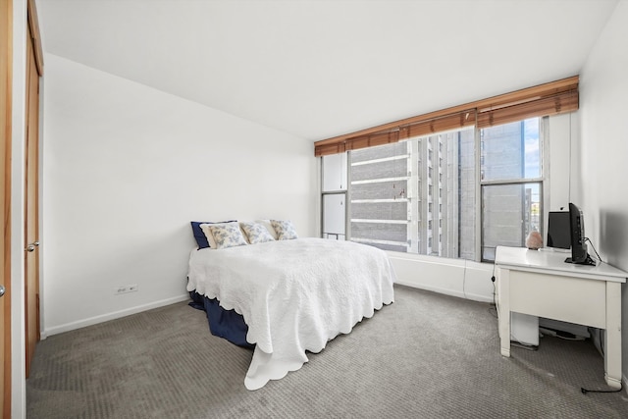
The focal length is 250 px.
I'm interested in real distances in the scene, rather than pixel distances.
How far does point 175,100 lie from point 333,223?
324 cm

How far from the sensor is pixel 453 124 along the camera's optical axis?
10.8ft

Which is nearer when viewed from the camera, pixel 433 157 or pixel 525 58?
pixel 525 58

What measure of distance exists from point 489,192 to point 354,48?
8.03 ft

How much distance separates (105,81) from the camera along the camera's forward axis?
2.54m

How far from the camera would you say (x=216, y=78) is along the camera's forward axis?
8.57 ft

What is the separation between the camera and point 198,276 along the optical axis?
9.13 feet

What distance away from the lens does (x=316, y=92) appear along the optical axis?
2.92 m

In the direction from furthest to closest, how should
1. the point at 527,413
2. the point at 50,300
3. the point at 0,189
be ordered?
1. the point at 50,300
2. the point at 527,413
3. the point at 0,189

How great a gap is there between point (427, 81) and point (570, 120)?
155 cm

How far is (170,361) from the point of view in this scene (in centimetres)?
185

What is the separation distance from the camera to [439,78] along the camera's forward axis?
8.41ft

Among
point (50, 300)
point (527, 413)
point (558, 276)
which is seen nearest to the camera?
point (527, 413)

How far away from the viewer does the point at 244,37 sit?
198 cm

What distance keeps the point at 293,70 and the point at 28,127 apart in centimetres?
212

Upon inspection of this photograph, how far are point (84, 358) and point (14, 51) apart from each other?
2.03 metres

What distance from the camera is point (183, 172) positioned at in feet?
10.2

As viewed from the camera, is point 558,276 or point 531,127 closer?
point 558,276

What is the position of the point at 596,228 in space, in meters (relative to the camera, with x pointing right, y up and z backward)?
(2.34, -0.15, -2.05)

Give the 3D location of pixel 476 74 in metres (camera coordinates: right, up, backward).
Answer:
(1.64, 1.37, -2.49)

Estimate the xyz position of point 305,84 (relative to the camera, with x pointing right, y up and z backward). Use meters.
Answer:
(-0.09, 1.38, -2.73)

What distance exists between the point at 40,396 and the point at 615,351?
3522 mm
